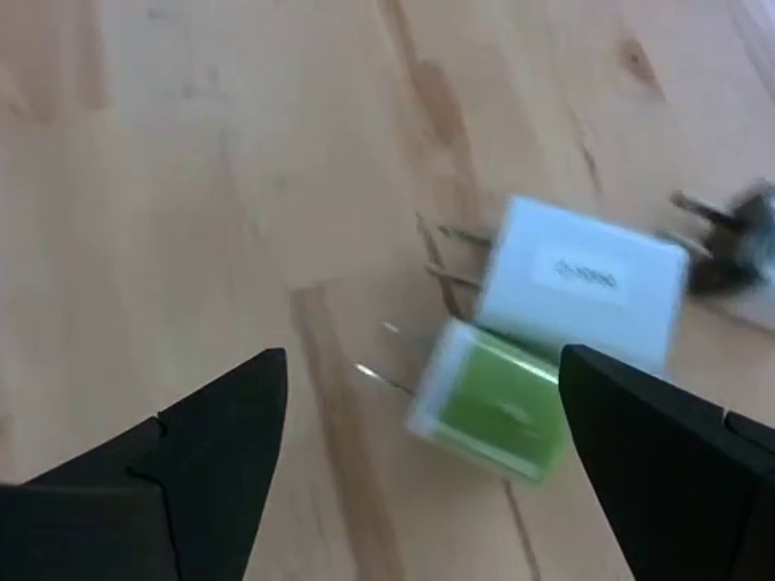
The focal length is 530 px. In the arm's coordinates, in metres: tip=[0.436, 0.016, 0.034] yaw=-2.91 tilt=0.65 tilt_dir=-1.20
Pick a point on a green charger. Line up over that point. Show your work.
Green charger: pixel (496, 401)
Where the gripper would land: (439, 380)
Error right in the picture ~ 0.013 m
Error up in the picture ~ -0.005 m
Picture right, in the arm's axes = (cos(yaw), sin(yaw)) = (cos(-2.91), sin(-2.91)) = (-0.973, -0.230)
Picture up, in the arm's axes = (-sin(yaw), cos(yaw)) = (0.230, -0.973)
Move = error right * picture right + error up * picture up = 0.013 * (-0.973, -0.230) + (-0.005) * (0.230, -0.973) = (-0.014, 0.002) m
Goal = tip + move = (0.436, 0.016) + (-0.014, 0.002) = (0.422, 0.018) m
Distance to move = sqrt((-0.014)**2 + 0.002**2) = 0.014 m
Lined up before the move (within 0.02 m)? 0.014 < 0.02, so yes
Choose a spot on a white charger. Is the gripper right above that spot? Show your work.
White charger: pixel (583, 289)
Where the gripper would land: (439, 380)
Error right in the picture ~ 0.036 m
Error up in the picture ~ 0.022 m
Picture right, in the arm's axes = (cos(yaw), sin(yaw)) = (cos(-2.91), sin(-2.91)) = (-0.973, -0.230)
Picture up, in the arm's axes = (-sin(yaw), cos(yaw)) = (0.230, -0.973)
Move = error right * picture right + error up * picture up = 0.036 * (-0.973, -0.230) + 0.022 * (0.230, -0.973) = (-0.030, -0.030) m
Goal = tip + move = (0.436, 0.016) + (-0.030, -0.030) = (0.406, -0.014) m
Distance to move = sqrt((-0.030)**2 + (-0.030)**2) = 0.042 m
Lined up (within 0.02 m)? 0.042 >= 0.02, so no
